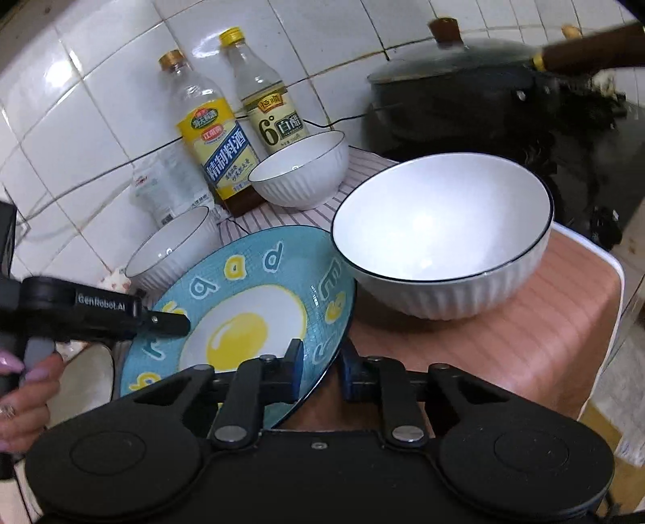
The depth of the ribbed white bowl at (442,237) is 18.8cm.
The camera's distance to point (113,111) comes out to 32.3cm.
In the depth comparison of point (377,306) and point (159,250), the closer one is point (377,306).
Measured from the camera, the counter at (523,323) is 13.8cm away.
The z-distance from the camera to point (273,72) is 33.9cm.
